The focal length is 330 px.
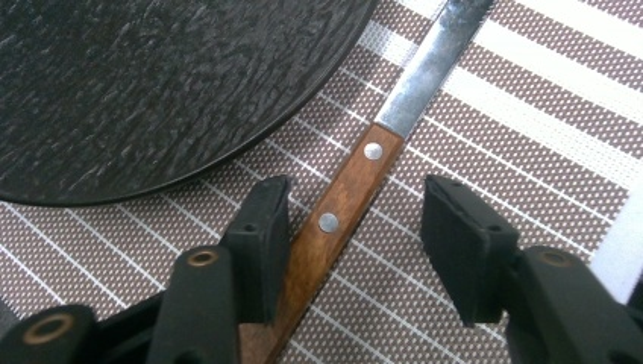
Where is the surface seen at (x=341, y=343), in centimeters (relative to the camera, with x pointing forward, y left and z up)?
(11.0, -0.7, -5.4)

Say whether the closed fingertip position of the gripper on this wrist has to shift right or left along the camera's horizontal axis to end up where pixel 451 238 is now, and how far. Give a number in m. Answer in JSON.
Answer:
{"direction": "right", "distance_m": 0.021}

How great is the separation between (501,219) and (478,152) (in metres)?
0.051

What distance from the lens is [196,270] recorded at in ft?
0.206

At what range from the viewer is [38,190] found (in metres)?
0.103

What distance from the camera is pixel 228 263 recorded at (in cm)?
6.5

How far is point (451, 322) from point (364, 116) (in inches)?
3.02

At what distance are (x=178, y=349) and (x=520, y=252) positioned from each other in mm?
65

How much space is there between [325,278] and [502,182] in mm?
70

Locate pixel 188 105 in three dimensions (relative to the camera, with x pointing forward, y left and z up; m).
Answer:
(0.111, 0.045, 0.026)

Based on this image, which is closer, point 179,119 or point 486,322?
point 486,322

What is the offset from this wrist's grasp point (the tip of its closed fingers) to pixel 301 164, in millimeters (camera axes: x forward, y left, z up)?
(6, 17, 14)

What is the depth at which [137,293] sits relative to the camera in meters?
0.116

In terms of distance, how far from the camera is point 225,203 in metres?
0.119

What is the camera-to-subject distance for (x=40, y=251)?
122 mm

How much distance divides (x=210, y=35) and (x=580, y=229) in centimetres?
14.5

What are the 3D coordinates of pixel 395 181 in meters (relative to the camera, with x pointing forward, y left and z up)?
(0.117, -0.026, 0.000)

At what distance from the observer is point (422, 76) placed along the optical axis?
0.121 m

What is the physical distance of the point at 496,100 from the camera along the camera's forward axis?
118mm

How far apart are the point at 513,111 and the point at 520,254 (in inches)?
2.77

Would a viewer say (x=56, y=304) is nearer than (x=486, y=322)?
No

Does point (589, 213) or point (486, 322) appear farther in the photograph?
point (589, 213)

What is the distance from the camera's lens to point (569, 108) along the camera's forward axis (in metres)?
0.115

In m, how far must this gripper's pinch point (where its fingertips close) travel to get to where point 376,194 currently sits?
0.011

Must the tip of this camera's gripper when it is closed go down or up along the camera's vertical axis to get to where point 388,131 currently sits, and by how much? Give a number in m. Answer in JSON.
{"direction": "up", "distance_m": 0.026}
